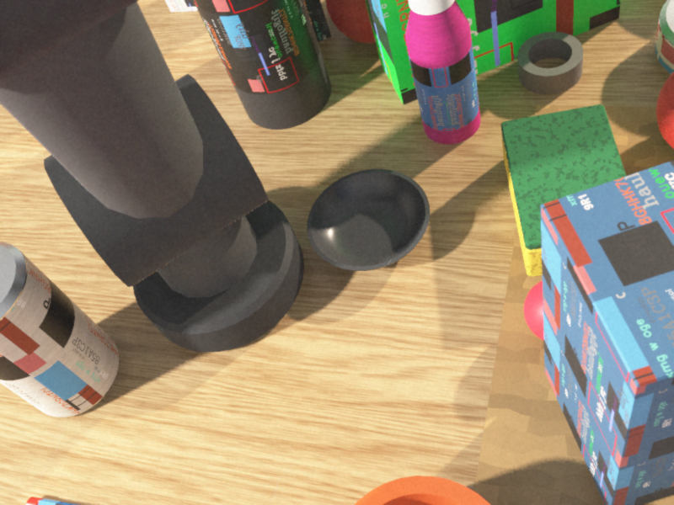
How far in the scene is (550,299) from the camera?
0.356m

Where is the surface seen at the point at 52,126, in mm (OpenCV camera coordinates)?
(-111, -49, 293)

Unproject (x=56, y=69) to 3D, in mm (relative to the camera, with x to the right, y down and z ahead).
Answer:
(-96, -63, 255)

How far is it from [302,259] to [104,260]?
15.4 cm

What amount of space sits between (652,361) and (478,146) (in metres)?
0.313

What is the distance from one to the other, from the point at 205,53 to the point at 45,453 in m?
0.380

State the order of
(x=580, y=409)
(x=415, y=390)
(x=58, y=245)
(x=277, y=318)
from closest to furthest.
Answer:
(x=580, y=409) < (x=415, y=390) < (x=277, y=318) < (x=58, y=245)

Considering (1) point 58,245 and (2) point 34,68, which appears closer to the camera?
(2) point 34,68

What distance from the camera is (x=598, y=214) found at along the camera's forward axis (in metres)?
0.302

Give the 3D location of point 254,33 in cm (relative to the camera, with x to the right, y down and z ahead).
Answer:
(-5.9, -15.6, 53.2)

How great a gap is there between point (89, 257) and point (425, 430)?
0.301 meters

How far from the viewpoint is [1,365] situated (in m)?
0.438

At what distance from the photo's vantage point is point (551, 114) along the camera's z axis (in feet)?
1.655

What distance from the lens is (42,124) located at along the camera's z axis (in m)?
0.293

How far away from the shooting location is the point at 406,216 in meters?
0.527

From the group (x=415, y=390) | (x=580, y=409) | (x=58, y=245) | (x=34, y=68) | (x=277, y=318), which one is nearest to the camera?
(x=34, y=68)

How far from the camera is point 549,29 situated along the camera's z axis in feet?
1.900

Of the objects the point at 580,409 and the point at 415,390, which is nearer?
the point at 580,409

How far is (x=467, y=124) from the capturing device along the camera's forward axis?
0.548 meters

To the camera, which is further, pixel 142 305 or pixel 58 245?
pixel 58 245

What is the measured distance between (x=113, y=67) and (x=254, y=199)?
169 mm

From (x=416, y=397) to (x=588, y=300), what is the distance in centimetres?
19.0

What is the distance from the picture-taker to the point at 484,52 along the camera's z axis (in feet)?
1.893
